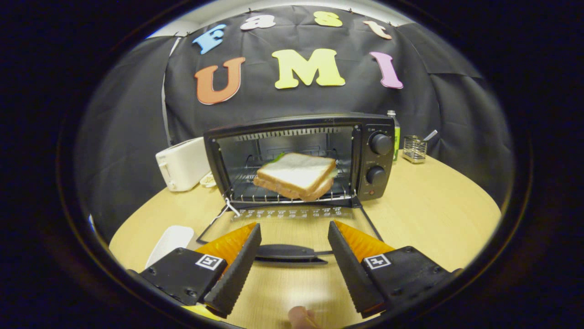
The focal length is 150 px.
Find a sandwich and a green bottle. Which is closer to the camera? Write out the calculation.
Sandwich: pixel (299, 175), depth ~ 23.3 cm
Green bottle: pixel (390, 112), depth ~ 38.2 cm
Compare the depths: 23.3 < 38.2
Closer: sandwich
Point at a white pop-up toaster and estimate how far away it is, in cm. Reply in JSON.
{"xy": [183, 162], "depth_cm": 37.0}
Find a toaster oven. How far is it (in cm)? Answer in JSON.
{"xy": [329, 143], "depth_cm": 43.0}
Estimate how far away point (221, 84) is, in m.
0.575
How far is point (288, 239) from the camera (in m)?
0.218
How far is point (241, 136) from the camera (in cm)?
22.9
